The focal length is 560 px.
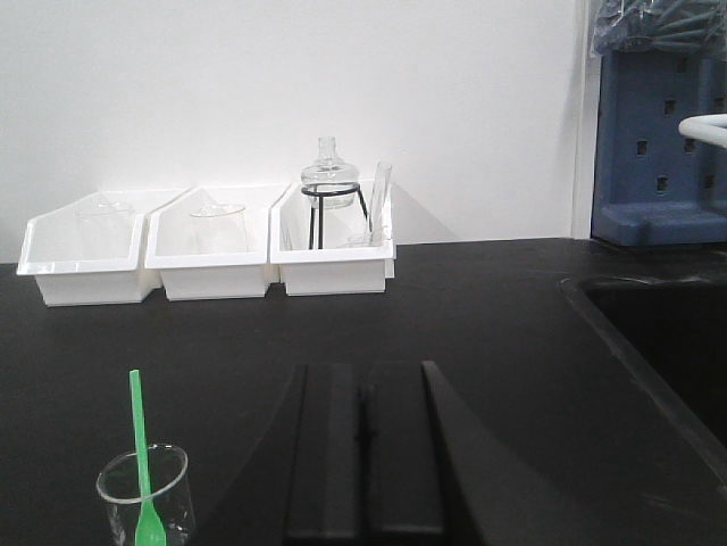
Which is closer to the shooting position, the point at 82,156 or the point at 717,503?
the point at 717,503

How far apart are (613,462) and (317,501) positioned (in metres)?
0.387

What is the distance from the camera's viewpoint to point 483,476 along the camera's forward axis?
0.075m

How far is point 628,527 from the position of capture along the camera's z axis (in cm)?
34.0

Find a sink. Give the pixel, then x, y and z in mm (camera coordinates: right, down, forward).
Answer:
(670, 342), at (344, 97, 630)

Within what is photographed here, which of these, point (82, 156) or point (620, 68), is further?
point (82, 156)

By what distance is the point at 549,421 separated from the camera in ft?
1.454

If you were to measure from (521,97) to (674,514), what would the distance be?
0.636 metres

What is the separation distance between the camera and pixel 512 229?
90.4 cm

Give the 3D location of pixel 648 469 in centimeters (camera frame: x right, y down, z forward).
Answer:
(19.6, 14.6, 38.7)

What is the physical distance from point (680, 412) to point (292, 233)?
48.2 centimetres

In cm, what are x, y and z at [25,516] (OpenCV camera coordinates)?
(-22.2, 17.4, 37.7)

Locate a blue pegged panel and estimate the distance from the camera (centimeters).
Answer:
(653, 149), 83.0 centimeters

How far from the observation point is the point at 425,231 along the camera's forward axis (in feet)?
2.991

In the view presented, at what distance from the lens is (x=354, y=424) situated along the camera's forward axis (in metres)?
0.090

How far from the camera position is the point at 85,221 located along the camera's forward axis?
829 mm

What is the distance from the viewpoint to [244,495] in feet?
0.244

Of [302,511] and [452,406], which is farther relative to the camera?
[452,406]

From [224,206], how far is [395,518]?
0.814m
